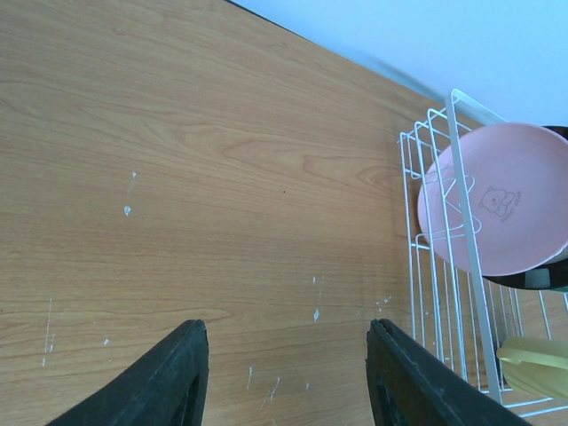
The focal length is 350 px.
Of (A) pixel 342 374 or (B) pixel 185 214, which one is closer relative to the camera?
(B) pixel 185 214

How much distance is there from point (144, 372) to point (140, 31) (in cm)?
38.0

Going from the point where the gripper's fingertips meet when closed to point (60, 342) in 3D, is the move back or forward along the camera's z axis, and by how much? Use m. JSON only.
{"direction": "forward", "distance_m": 0.156}

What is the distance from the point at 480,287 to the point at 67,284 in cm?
39.1

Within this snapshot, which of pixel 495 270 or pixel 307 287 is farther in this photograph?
pixel 495 270

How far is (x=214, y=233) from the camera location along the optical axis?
33.8 centimetres

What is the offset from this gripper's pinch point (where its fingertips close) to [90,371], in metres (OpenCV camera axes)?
(-0.144, 0.082, 0.161)

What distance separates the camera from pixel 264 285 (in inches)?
13.92

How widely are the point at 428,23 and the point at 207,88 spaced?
34.1 centimetres

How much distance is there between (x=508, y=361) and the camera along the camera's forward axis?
50.1cm

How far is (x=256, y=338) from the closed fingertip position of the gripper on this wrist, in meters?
0.25

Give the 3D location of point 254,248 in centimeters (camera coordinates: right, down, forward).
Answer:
(-2.8, 3.5, 35.8)

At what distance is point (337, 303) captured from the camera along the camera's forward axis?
1.304ft

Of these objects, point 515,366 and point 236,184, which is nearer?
point 236,184

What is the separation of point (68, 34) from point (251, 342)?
0.33 metres

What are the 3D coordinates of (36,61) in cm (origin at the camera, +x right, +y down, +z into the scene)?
(-20.8, -13.0, 29.2)

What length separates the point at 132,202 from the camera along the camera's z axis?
0.999ft

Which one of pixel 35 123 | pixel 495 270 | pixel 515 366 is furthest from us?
pixel 515 366

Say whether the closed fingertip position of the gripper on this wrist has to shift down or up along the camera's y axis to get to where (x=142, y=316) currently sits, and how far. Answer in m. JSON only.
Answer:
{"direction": "down", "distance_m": 0.050}

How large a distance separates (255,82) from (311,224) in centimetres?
18.5

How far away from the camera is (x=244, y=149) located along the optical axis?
384 mm

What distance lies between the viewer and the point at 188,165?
343 mm

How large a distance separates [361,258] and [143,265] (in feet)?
0.85

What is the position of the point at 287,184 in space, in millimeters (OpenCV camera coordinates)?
(7, -35, 404)

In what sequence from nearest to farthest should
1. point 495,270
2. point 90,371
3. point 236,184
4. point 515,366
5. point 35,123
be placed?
point 90,371
point 35,123
point 236,184
point 495,270
point 515,366

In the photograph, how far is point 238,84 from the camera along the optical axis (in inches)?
15.91

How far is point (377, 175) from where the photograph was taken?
49.8cm
